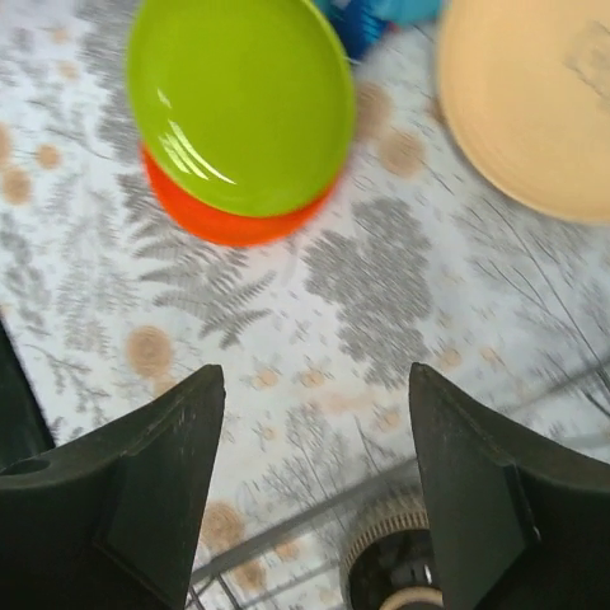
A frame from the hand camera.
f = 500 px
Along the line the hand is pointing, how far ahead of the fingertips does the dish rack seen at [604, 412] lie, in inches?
3.0 inches
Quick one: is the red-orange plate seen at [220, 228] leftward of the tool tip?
Yes
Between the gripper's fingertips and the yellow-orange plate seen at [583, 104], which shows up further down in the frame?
The gripper's fingertips
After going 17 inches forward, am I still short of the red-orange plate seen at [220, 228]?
No
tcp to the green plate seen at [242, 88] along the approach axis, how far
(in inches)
8.8 inches
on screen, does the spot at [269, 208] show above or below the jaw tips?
Above
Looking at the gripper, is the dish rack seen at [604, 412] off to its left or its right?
Right
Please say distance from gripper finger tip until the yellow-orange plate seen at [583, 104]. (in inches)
10.6 inches
